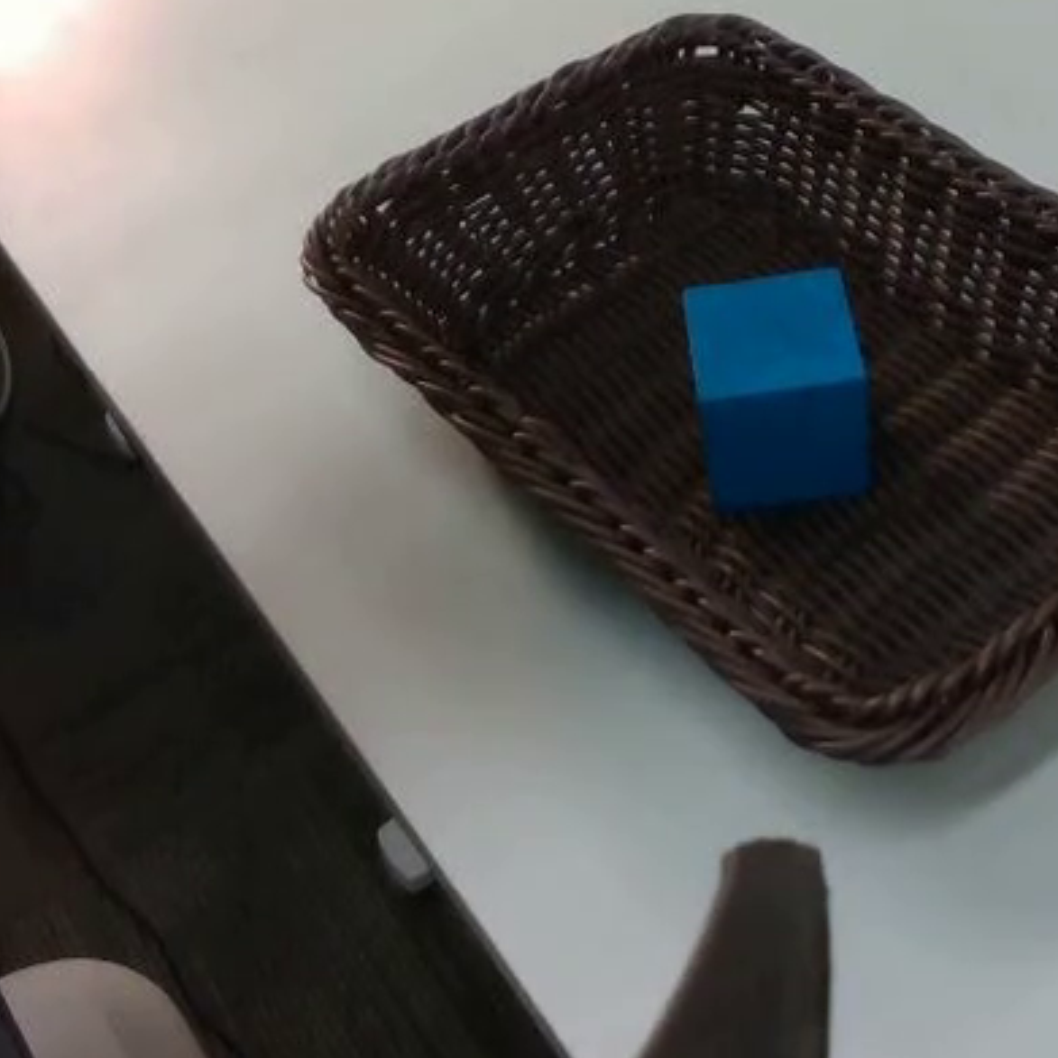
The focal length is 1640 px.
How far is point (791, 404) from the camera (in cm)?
47.7
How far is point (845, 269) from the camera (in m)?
0.581
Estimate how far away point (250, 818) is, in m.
1.345
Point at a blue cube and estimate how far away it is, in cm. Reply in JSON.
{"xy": [783, 382], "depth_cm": 47.4}
